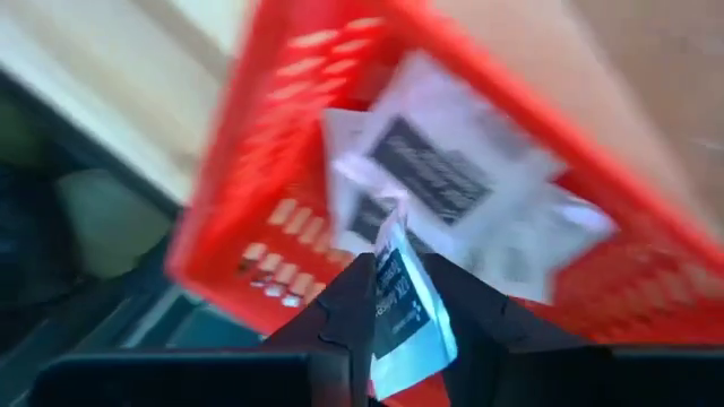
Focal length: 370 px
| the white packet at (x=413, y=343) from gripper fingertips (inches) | 1.1 |
